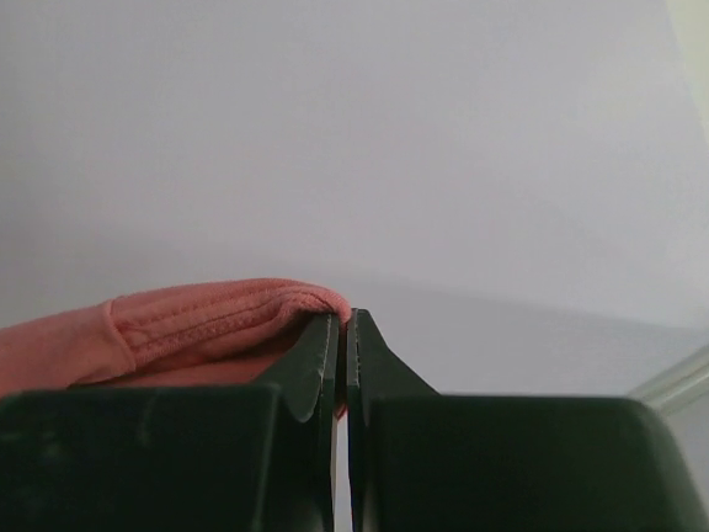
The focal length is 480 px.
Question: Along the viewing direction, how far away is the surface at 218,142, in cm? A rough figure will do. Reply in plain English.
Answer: The surface at 218,142 appears at a camera distance of 40 cm.

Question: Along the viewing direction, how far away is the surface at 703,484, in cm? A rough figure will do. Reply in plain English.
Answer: The surface at 703,484 appears at a camera distance of 52 cm.

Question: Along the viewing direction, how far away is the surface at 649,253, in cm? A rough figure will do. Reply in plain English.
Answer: The surface at 649,253 appears at a camera distance of 52 cm.

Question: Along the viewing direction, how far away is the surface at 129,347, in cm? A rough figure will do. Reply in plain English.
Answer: The surface at 129,347 appears at a camera distance of 14 cm.

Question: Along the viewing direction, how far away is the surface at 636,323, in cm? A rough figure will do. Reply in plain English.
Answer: The surface at 636,323 appears at a camera distance of 56 cm.

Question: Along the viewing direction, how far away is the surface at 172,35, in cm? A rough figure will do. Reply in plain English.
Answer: The surface at 172,35 appears at a camera distance of 36 cm.

